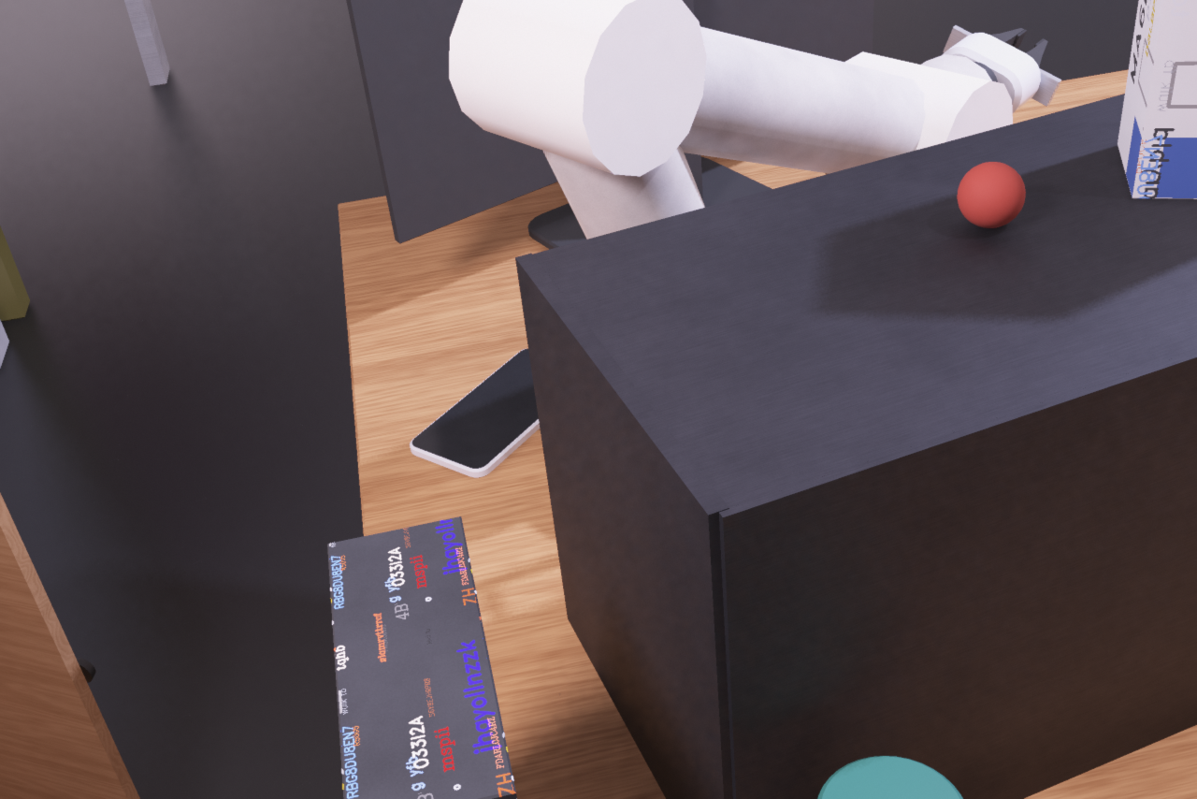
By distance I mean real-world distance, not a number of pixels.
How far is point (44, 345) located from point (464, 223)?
1773 millimetres

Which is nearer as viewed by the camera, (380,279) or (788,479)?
(788,479)

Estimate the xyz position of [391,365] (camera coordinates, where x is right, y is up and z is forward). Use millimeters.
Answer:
(-173, 29, 1096)

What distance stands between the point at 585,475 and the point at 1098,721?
29.6 centimetres

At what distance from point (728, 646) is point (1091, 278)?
0.821 feet

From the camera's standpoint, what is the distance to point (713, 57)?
2.548ft

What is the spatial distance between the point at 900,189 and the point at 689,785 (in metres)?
0.332

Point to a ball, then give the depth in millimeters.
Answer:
(991, 195), 642 millimeters

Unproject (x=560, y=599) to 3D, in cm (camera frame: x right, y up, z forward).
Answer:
(-2.5, -12.9, 84.9)

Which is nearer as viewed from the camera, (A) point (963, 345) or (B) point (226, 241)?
(A) point (963, 345)

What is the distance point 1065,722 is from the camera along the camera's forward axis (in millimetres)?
670

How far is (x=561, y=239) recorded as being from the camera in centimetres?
122.9

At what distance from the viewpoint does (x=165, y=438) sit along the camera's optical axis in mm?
2423

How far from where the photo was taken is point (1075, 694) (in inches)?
25.98

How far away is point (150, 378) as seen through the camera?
2.598 meters

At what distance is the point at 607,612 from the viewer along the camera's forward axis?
71.9 centimetres

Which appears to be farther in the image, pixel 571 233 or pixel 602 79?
pixel 571 233

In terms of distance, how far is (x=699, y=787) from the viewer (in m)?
0.636
